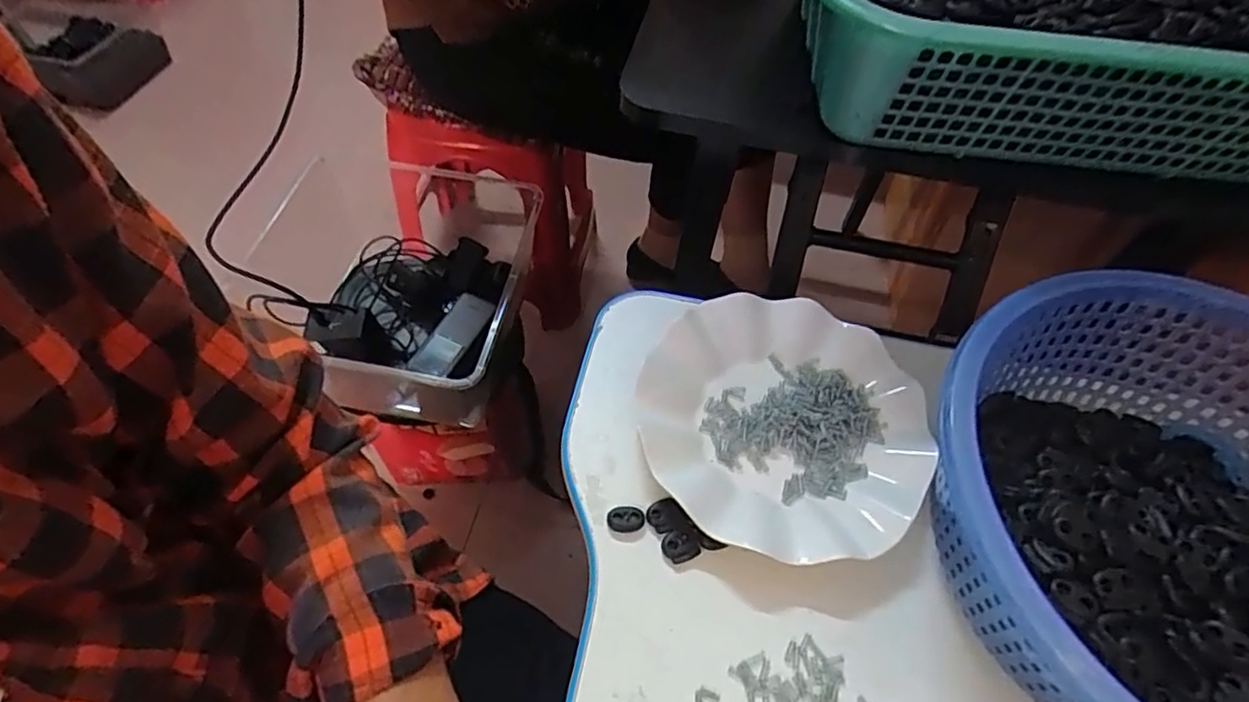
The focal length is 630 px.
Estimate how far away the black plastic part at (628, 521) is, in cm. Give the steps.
Edges: (606, 520), (645, 520)
Real size ≈ 2.3 cm
Apparent size = 645 - 606 = 39 px
Depth = focal length × real size / apparent size = 630 × 2.3 / 39 = 37.2 cm
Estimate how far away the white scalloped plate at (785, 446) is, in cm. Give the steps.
Edges: (639, 439), (934, 439)
Real size ≈ 18.5 cm
Apparent size = 934 - 639 = 295 px
Depth = focal length × real size / apparent size = 630 × 18.5 / 295 = 39.5 cm
